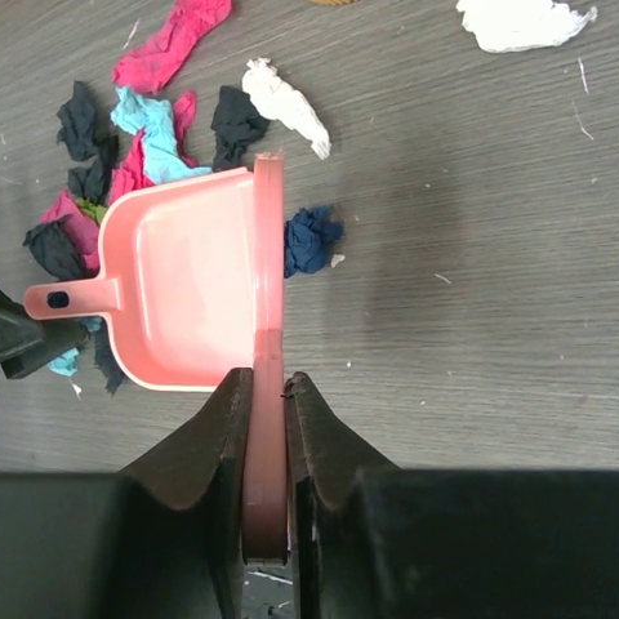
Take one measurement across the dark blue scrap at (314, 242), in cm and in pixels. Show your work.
Real size ≈ 3.7 cm
Edges: (314, 208), (314, 271)
Size in pixels = 271 - 208 = 63 px
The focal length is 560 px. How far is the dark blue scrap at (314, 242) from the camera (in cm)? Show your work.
Distance from the camera = focal length · real size / size in pixels = 560 · 3.7 / 63 = 32.9 cm
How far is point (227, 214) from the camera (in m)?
0.368
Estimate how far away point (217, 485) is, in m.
0.074
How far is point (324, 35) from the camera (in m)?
0.325
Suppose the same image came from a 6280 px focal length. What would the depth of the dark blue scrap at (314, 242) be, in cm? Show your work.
Distance from the camera = focal length · real size / size in pixels = 6280 · 3.7 / 63 = 368.8 cm
